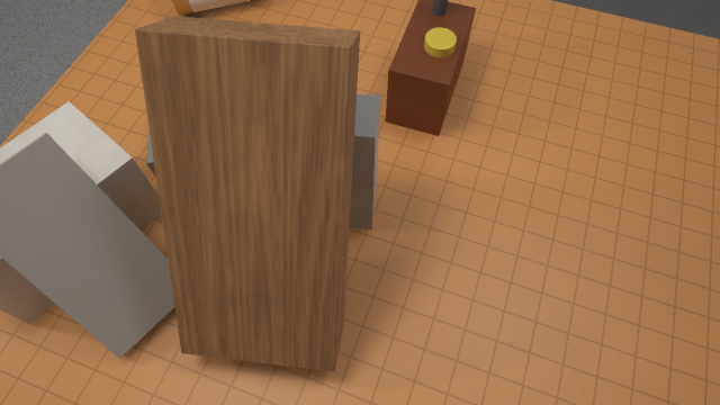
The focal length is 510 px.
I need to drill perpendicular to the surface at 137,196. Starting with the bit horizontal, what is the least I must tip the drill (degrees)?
0 degrees

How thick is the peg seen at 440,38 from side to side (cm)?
2.5 centimeters

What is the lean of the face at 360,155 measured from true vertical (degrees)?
0 degrees

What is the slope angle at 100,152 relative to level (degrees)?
0 degrees

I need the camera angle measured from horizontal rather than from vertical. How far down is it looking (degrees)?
61 degrees

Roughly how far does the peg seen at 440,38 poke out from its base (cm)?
0.8 centimeters

